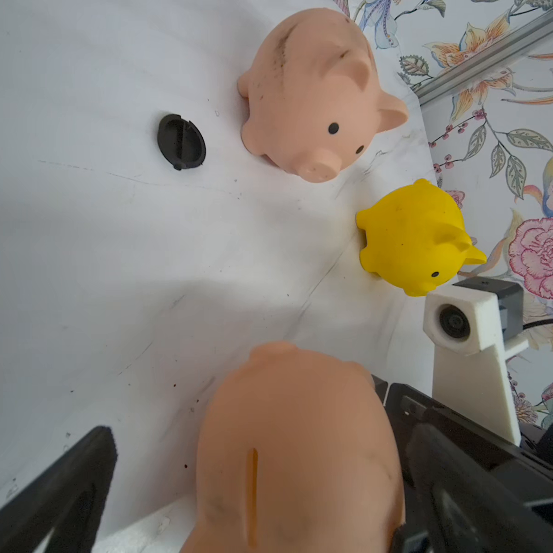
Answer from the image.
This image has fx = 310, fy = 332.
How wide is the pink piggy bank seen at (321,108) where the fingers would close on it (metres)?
about 0.108m
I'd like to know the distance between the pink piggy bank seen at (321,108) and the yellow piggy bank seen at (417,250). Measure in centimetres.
about 17.8cm
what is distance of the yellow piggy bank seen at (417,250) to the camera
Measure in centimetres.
about 31.4cm
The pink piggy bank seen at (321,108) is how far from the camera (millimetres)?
about 207mm
